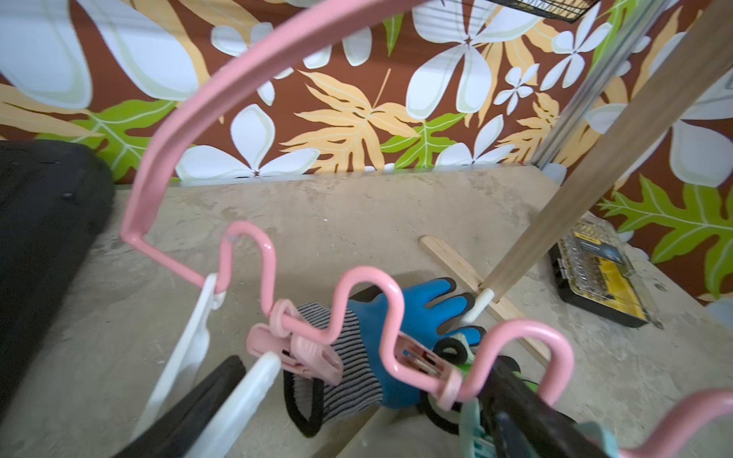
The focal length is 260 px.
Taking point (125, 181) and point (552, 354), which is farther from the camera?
point (125, 181)

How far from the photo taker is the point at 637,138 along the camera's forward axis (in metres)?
0.169

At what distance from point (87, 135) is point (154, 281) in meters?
0.219

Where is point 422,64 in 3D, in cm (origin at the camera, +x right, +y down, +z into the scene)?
(9.7, -24.9, 42.4)

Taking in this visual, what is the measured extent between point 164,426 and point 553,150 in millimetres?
857

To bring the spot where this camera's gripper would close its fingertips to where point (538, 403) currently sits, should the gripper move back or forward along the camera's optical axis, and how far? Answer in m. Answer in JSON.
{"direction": "back", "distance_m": 0.026}

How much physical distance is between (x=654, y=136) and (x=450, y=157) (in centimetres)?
44.4

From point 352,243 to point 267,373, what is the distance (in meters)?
0.295

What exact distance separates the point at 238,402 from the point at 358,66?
0.421m

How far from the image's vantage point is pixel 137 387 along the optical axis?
21.8cm

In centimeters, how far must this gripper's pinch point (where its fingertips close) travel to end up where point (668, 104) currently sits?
22.8

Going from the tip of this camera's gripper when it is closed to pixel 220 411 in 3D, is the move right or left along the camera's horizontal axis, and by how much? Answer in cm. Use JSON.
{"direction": "left", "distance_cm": 4.1}

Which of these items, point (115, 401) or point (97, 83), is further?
point (97, 83)

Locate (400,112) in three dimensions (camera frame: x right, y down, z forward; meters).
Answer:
(0.067, -0.193, 0.472)

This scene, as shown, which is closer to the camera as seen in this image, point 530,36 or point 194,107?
point 194,107

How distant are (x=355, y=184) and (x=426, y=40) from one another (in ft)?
0.784

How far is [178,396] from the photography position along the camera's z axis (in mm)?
76

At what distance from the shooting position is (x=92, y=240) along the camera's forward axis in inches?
11.42

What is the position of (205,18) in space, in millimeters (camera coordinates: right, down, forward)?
(-185, -225, 298)

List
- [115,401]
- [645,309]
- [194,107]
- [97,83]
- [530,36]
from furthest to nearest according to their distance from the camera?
[530,36] > [645,309] > [97,83] > [115,401] > [194,107]

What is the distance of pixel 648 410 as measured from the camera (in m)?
0.292

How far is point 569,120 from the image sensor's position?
0.629 meters

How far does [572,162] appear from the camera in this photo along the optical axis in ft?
2.152

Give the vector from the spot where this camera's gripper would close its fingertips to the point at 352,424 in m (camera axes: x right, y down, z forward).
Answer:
(-0.010, 0.119, 0.136)

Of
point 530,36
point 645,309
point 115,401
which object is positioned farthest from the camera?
point 530,36

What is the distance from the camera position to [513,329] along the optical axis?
0.250 feet

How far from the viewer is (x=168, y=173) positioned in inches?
3.43
